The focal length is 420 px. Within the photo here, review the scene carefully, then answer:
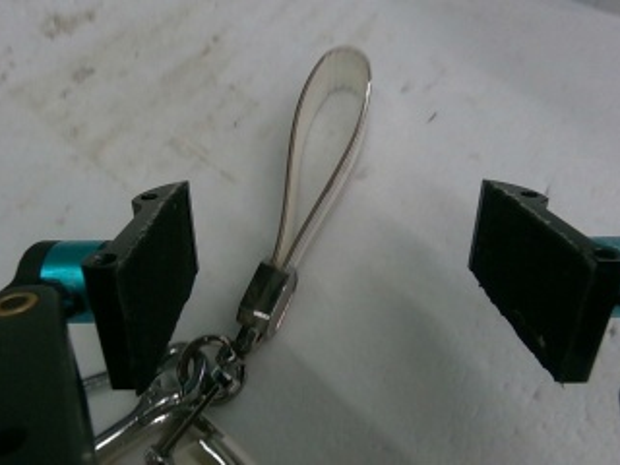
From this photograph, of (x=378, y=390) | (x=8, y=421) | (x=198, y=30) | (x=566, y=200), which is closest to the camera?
(x=8, y=421)

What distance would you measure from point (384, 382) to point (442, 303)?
2.6 cm

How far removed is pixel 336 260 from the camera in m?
0.119

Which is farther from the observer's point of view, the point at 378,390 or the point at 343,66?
the point at 343,66

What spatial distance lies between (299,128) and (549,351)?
3.53 inches

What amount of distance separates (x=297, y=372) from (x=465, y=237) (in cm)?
6.1

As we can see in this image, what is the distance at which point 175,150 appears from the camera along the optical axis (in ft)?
0.437

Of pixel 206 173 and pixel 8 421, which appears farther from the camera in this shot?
pixel 206 173

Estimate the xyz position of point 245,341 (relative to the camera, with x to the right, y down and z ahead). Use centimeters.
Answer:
(-1.7, 2.8, 10.7)

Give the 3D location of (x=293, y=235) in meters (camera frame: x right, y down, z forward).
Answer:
(-0.005, 0.001, 0.119)

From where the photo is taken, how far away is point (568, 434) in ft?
0.330

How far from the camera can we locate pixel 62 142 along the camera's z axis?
136 millimetres

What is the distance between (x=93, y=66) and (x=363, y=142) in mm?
101

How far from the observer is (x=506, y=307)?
0.292 ft

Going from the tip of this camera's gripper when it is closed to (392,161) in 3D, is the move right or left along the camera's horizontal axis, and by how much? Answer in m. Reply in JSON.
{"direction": "right", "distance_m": 0.020}

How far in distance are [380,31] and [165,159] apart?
0.292 ft

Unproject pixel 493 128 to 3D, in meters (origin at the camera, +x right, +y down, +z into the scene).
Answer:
(0.059, -0.034, 0.137)

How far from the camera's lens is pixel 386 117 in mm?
139

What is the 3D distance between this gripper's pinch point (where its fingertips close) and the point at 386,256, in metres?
0.017

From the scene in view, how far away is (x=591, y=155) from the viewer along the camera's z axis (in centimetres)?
13.3

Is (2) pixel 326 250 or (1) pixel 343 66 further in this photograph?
(1) pixel 343 66

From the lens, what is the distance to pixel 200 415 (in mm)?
103

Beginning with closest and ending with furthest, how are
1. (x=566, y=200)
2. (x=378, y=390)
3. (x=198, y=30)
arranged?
(x=378, y=390), (x=566, y=200), (x=198, y=30)

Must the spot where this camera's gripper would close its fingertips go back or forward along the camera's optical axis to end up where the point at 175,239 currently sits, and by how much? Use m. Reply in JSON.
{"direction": "back", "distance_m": 0.023}

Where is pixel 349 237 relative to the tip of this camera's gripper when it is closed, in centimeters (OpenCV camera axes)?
(0.5, -0.5, 1.0)

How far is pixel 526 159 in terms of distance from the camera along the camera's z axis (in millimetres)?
133
